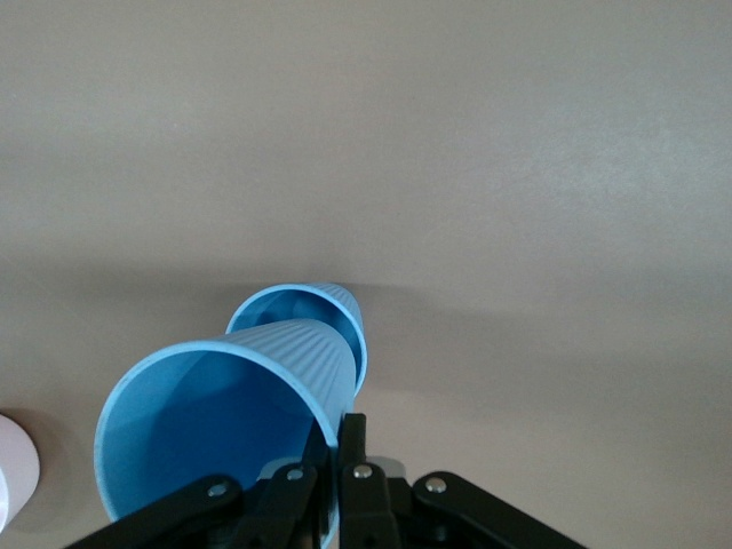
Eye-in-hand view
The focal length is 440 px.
[request] From the camera, how far is the standing cup at column 349, row 311? In metres, please.
[reply] Roughly 0.310 metres from the viewpoint.
[request] From the camera, how far is the spot at pixel column 446, row 371? In metres, please.
[reply] Roughly 0.356 metres from the viewpoint.
[request] From the camera, how far is the spot at pixel column 539, row 125? In metres, please.
[reply] Roughly 0.325 metres from the viewpoint.
[request] From the camera, how far is the spot at pixel column 630, row 94? In metres, please.
[reply] Roughly 0.317 metres from the viewpoint.
[request] From the camera, how far is the spot at pixel column 459, row 339? In metres, please.
[reply] Roughly 0.351 metres from the viewpoint.
[request] From the camera, how far is the spot at pixel column 324, row 426? In metres, please.
[reply] Roughly 0.135 metres from the viewpoint.
[request] Guess how far the spot at pixel column 398, row 426 is from the lens. In metres, please.
[reply] Looks like 0.365 metres.
